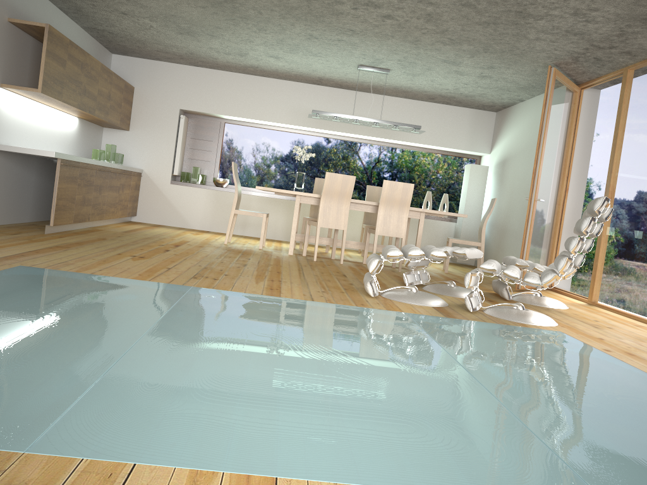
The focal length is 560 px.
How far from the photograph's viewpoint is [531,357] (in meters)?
2.96

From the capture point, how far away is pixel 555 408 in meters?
2.15

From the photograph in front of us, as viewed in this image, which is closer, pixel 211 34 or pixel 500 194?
pixel 211 34

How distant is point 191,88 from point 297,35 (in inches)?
114

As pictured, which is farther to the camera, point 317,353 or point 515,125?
point 515,125

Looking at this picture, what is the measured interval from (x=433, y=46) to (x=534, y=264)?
2487 mm

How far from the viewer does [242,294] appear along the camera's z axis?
3.65 meters

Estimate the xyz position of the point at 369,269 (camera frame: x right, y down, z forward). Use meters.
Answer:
(0.35, 0.33, 4.21)

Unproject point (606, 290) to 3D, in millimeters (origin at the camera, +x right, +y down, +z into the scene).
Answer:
(2812, 640, 5558)

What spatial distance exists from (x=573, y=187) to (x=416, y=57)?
2.46 metres

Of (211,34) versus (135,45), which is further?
(135,45)

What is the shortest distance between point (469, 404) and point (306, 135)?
24.2 ft

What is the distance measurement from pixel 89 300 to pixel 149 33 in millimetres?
4944

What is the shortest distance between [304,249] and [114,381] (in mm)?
4971

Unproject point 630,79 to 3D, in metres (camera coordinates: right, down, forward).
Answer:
(3.09, -1.47, 5.62)

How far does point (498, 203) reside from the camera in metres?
8.26

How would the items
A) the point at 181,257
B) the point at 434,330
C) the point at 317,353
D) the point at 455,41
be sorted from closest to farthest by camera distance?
the point at 317,353 < the point at 434,330 < the point at 181,257 < the point at 455,41

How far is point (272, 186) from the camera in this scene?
907 cm

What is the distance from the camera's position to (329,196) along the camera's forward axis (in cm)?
637

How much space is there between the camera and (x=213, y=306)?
3159 mm

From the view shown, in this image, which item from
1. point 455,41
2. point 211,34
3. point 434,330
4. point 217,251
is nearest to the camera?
point 434,330

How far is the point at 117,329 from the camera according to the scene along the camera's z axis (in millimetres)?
2416

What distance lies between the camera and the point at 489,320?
13.0ft
